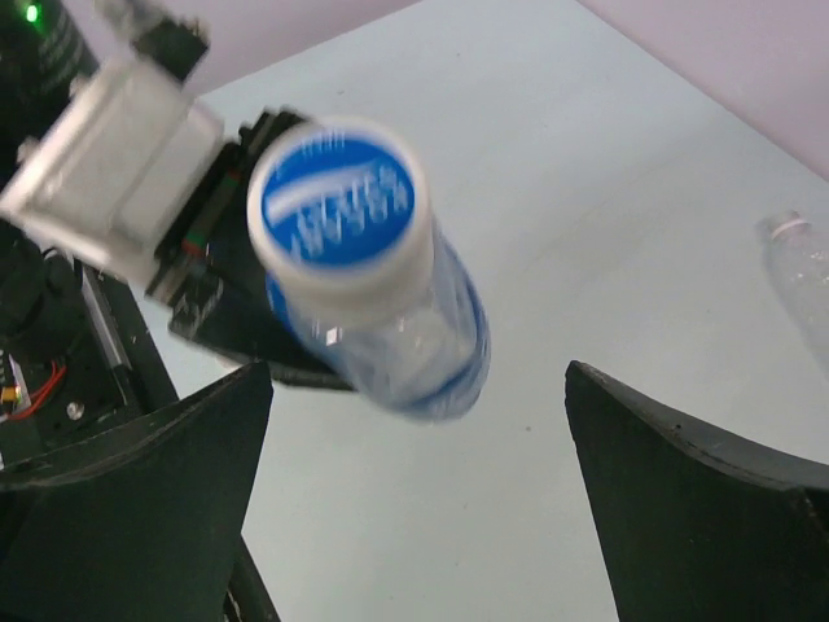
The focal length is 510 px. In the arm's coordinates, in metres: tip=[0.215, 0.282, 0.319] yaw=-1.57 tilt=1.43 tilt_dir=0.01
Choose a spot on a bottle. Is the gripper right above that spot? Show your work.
Bottle: pixel (369, 285)
Going straight down, the gripper lands at: (416, 371)
Error right in the picture ≈ -0.005 m
Error up in the picture ≈ -0.016 m, ignoring height (the point only appears above the landing spot because of the viewpoint)
Picture right, in the arm's axes = (cos(yaw), sin(yaw)) = (cos(-1.57), sin(-1.57)) = (0.001, -1.000)
Picture up, in the arm's axes = (-sin(yaw), cos(yaw)) = (1.000, 0.001)
Move = error right × picture right + error up × picture up = -0.005 × (0.001, -1.000) + (-0.016) × (1.000, 0.001) = (-0.016, 0.005) m
New position = tip + move = (0.215, 0.282) + (-0.016, 0.005) = (0.199, 0.287) m
Distance to move = √((-0.016)² + 0.005²) = 0.017 m
Lined up (within 0.02 m)? 0.017 < 0.02, so yes
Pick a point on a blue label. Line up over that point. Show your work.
Blue label: pixel (338, 200)
Going straight down, the gripper lands at: (416, 371)
Error right in the picture ≈ -0.009 m
Error up in the picture ≈ -0.007 m, ignoring height (the point only appears above the landing spot because of the viewpoint)
Picture right, in the arm's axes = (cos(yaw), sin(yaw)) = (cos(-1.57), sin(-1.57)) = (0.001, -1.000)
Picture up, in the arm's axes = (-sin(yaw), cos(yaw)) = (1.000, 0.001)
Move = error right × picture right + error up × picture up = -0.009 × (0.001, -1.000) + (-0.007) × (1.000, 0.001) = (-0.007, 0.009) m
New position = tip + move = (0.215, 0.282) + (-0.007, 0.009) = (0.208, 0.291) m
Distance to move = √((-0.007)² + 0.009²) = 0.011 m
Already lined up (within 0.02 m)? 0.011 < 0.02, so yes
